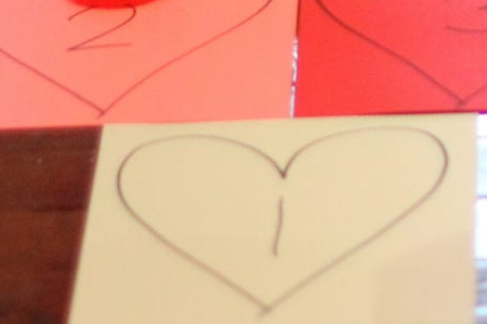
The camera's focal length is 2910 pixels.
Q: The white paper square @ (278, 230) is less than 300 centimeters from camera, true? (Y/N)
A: Y
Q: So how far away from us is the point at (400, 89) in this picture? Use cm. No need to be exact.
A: 217 centimeters
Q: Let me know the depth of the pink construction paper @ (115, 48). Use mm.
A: 2231 millimeters
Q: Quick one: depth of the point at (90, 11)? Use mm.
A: 2272 millimeters
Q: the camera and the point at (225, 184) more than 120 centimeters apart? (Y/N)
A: Y
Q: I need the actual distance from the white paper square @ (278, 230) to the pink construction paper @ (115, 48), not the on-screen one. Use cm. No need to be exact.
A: 24 centimeters
